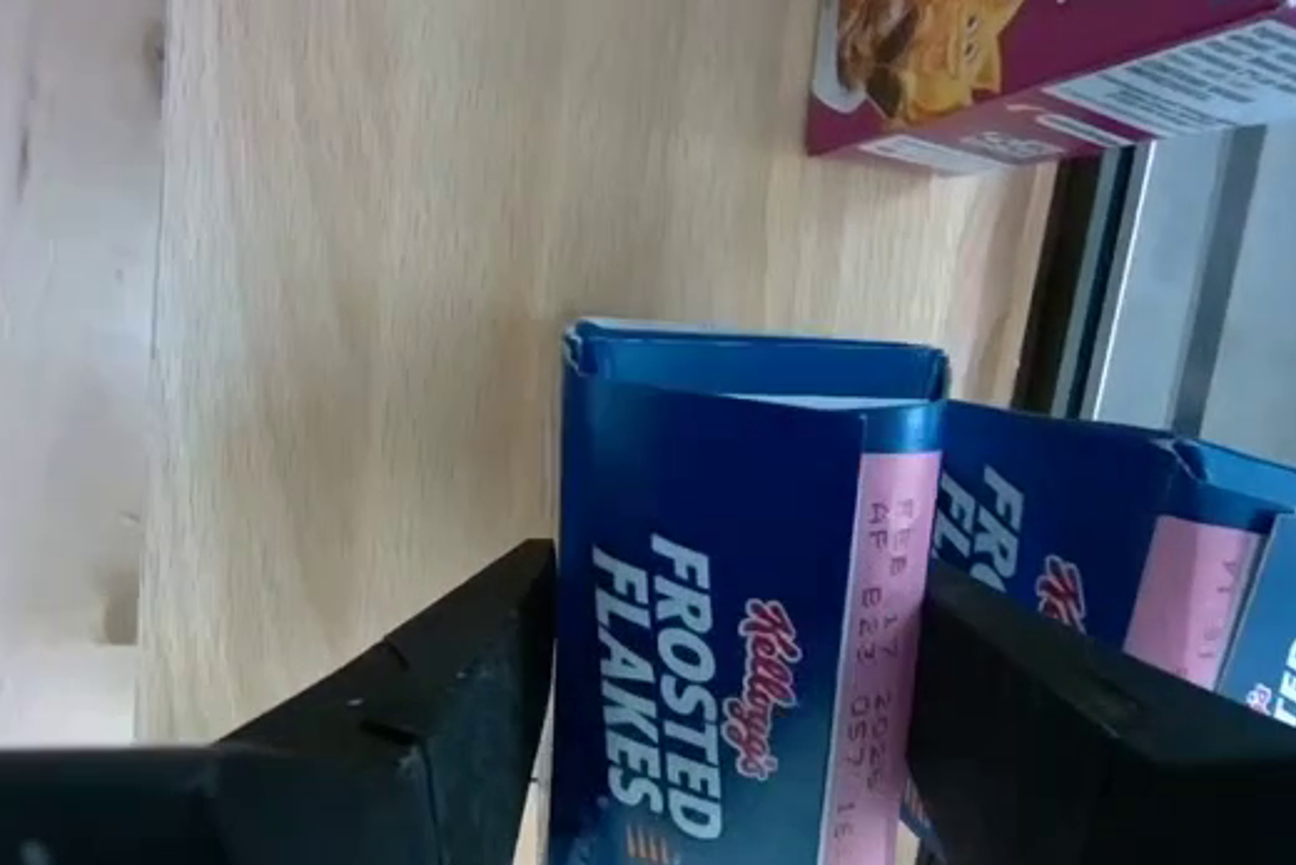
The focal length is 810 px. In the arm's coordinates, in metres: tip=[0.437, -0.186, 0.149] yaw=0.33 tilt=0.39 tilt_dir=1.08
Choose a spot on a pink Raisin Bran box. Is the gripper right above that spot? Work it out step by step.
Pink Raisin Bran box: at (965, 86)
Where the gripper would land: (730, 579)
Offset right in the picture ≈ 0.059 m
Offset up in the picture ≈ 0.080 m
Picture right, in the arm's axes = (cos(yaw), sin(yaw)) = (cos(0.33), sin(0.33)) = (0.946, 0.324)
Picture up, in the arm's axes = (-sin(yaw), cos(yaw)) = (-0.324, 0.946)
Move = offset right × picture right + offset up × picture up = 0.059 × (0.946, 0.324) + 0.080 × (-0.324, 0.946) = (0.030, 0.095) m
New position = tip + move = (0.437, -0.186) + (0.030, 0.095) = (0.467, -0.091) m
Length of the move = √(0.030² + 0.095²) = 0.100 m
Lined up (within 0.02 m)? 0.100 ≥ 0.02, so no
